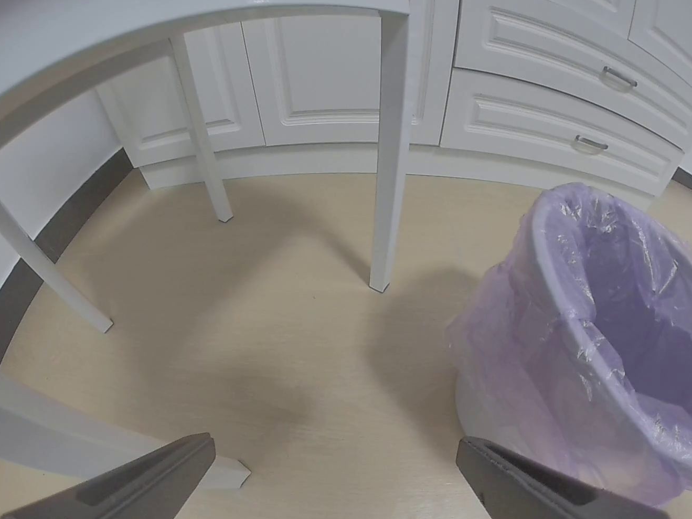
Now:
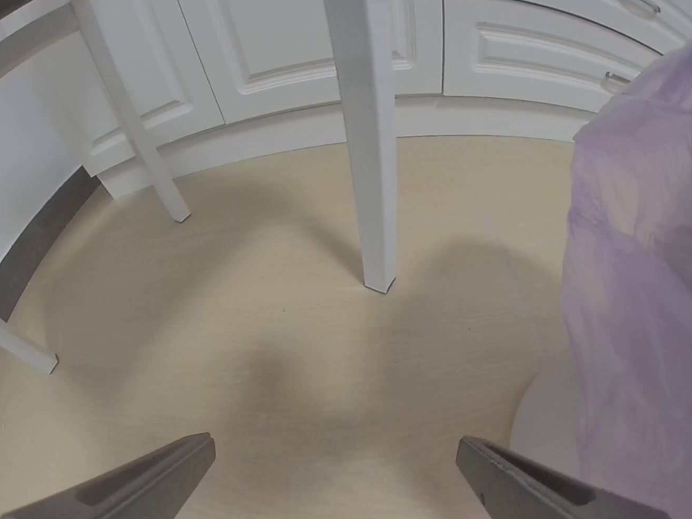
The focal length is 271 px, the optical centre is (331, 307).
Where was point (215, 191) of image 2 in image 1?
[253, 200]
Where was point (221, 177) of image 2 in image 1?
[256, 187]
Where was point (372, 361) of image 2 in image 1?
[371, 332]
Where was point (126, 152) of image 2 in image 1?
[175, 152]
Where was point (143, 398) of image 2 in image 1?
[205, 349]
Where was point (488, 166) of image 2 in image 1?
[466, 206]
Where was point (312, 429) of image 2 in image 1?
[333, 370]
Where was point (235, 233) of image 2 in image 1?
[274, 238]
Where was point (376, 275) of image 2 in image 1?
[378, 279]
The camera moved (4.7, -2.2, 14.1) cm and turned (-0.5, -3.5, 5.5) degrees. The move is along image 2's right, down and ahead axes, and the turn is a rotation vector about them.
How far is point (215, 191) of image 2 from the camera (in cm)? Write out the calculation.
In image 1: (253, 200)
Lens distortion: too large to triangulate
Depth: about 46.1 cm
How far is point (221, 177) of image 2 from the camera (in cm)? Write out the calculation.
In image 1: (256, 187)
Lens distortion: too large to triangulate
Depth: about 49.3 cm
